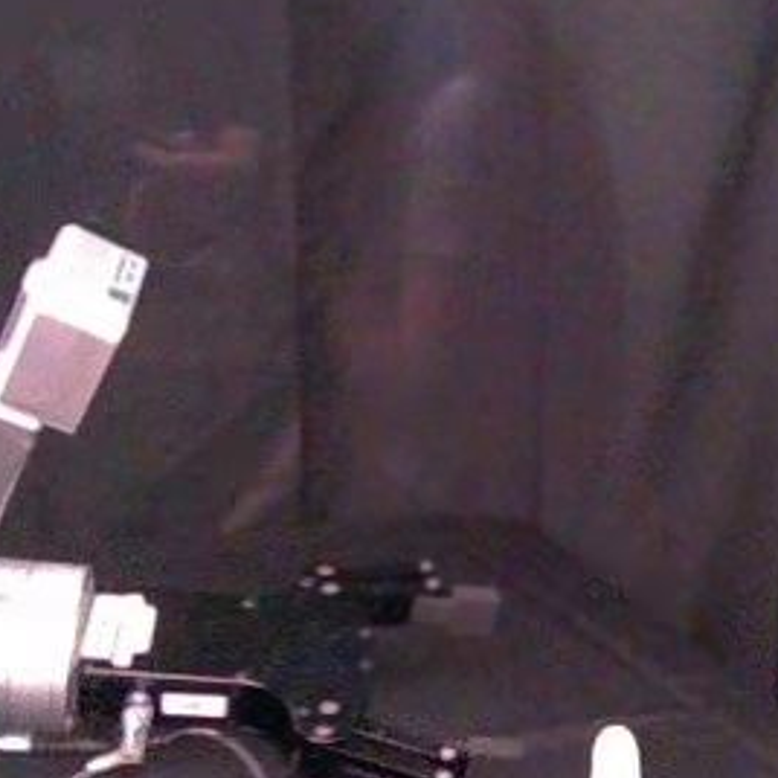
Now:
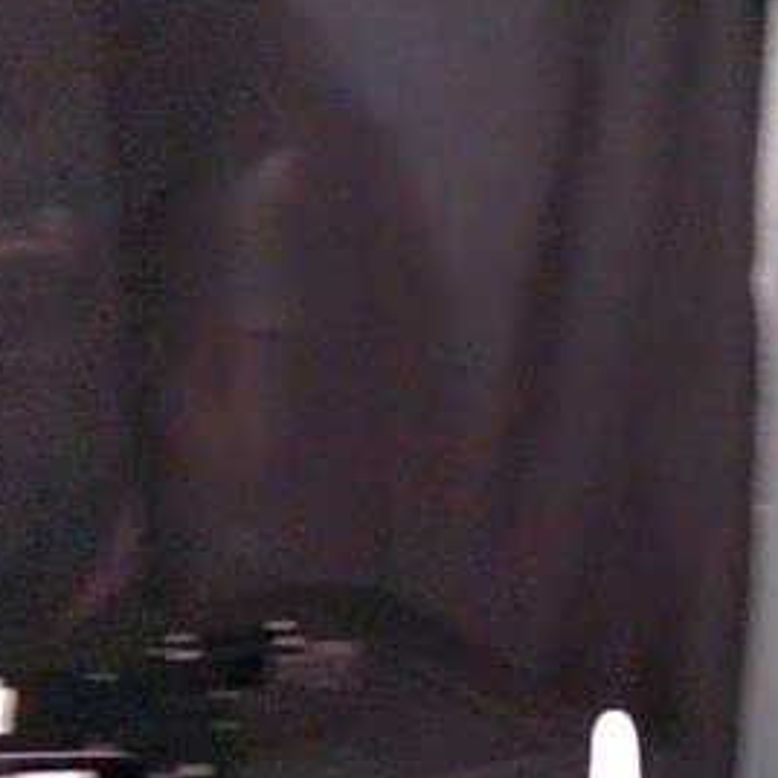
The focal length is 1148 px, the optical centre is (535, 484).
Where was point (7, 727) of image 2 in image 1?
[152, 646]
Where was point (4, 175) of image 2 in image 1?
[190, 89]
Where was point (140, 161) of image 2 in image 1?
[322, 79]
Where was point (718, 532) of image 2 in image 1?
out of view
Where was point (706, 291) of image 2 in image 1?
out of view
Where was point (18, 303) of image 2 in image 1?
[197, 216]
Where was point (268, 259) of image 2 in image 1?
[442, 186]
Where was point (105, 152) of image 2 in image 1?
[289, 69]
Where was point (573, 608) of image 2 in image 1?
[722, 561]
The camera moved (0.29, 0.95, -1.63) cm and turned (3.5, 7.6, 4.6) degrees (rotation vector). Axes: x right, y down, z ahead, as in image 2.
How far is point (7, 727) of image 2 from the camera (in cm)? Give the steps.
In image 1: (152, 646)
Lens distortion: small
Without the rotation = (152, 646) rotated by (-3.5, -7.6, -4.6) degrees = (-13, 768)
Disparity in y = 768 - 727 = 41 px
Pixels from centre = 768 - 484 = 284 px
Depth = (focal length * move down - pixels from centre * move ahead) / disparity = (1148 * 0.95 - 284 * (-1.63)) / 41 = (1090.6 - (-462.92)) / 41 = 1553.52 / 41 = 37.9 cm
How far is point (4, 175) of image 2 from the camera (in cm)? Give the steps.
In image 1: (190, 89)
Lens distortion: small
Without the rotation = (190, 89) rotated by (-3.5, -7.6, -4.6) degrees = (-5, 183)
Disparity in x = -5 - 4 = -9 px, too small to triangulate
Depth ≈ 73.9 cm
